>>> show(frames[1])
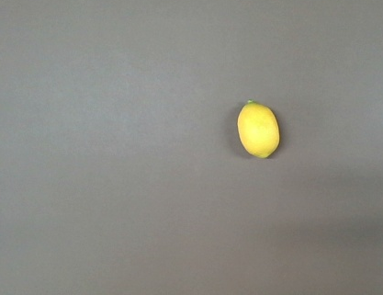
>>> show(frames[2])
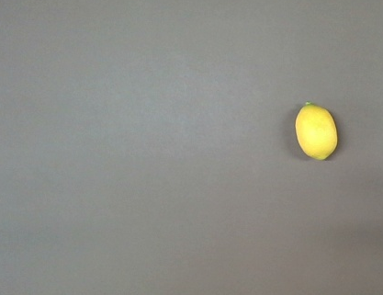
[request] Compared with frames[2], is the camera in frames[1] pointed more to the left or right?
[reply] Right.
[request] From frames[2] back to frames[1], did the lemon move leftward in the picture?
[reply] Yes.
